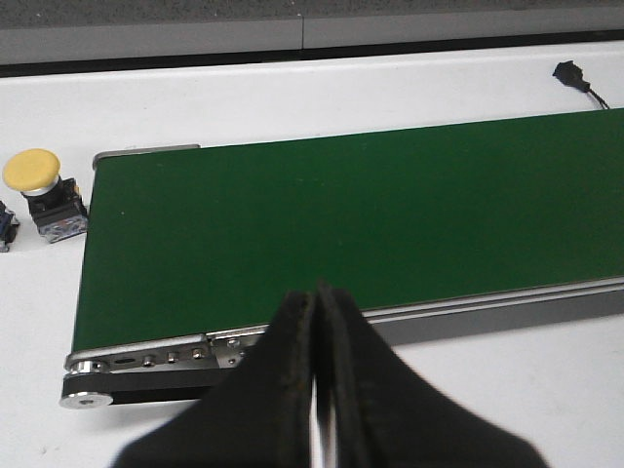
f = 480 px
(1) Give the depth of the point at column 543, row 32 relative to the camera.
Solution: Around 56.8 centimeters.
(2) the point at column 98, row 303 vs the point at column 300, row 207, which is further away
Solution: The point at column 300, row 207.
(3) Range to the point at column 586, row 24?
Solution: Around 56.5 centimeters.
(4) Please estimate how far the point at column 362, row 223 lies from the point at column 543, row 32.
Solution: Around 39.8 centimeters.
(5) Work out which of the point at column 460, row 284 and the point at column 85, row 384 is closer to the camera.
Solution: The point at column 85, row 384.
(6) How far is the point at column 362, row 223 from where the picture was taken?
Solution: Around 33.7 centimeters.
